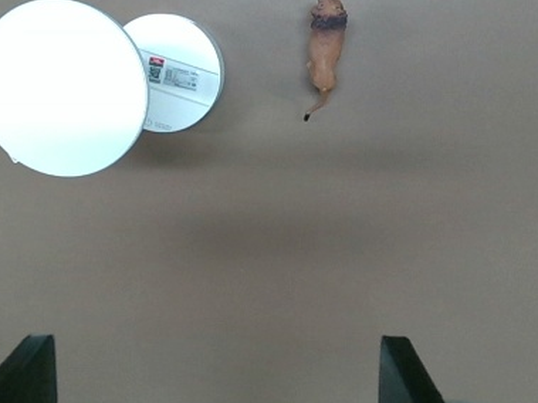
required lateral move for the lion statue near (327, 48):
right
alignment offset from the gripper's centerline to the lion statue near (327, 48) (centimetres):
right 7.7, up 11.7
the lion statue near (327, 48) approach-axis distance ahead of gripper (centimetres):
35.9
